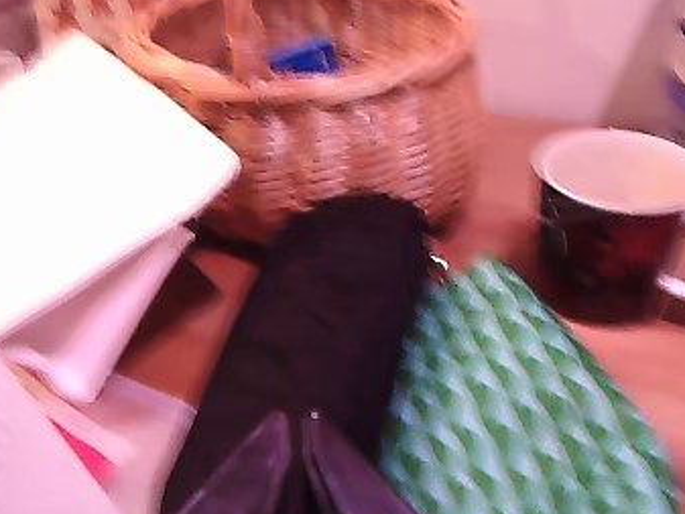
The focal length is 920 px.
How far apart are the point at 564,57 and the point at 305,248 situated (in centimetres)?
31.8

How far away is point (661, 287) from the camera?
0.488m

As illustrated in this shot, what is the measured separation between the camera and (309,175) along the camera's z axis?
494mm

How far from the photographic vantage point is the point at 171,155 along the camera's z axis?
452 mm

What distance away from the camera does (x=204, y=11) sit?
1.963 feet

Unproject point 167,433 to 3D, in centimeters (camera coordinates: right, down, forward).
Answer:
(-8.2, 8.3, 42.9)

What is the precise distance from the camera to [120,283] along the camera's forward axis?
43.2cm

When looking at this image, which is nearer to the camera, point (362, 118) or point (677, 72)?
point (362, 118)

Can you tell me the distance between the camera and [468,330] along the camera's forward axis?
424mm

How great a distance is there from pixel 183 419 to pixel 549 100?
0.401 meters

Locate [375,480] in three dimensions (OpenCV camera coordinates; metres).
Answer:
(0.004, 0.026, 0.109)

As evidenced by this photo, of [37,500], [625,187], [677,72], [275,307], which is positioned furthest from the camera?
[677,72]

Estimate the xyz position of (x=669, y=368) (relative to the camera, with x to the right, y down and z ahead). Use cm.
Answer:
(16.2, 5.6, 47.2)

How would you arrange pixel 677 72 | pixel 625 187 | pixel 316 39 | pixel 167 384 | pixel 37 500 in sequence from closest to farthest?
1. pixel 37 500
2. pixel 167 384
3. pixel 625 187
4. pixel 677 72
5. pixel 316 39

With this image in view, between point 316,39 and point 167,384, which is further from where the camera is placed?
point 316,39

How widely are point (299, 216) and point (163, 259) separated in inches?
3.23

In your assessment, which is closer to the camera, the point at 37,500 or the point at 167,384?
the point at 37,500

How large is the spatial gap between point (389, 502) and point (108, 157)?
395mm

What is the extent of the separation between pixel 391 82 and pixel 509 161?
0.199 m

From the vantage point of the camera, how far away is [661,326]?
1.639ft

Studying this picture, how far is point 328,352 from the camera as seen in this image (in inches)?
15.18

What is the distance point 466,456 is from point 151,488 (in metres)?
0.138

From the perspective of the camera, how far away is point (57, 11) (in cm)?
66.4
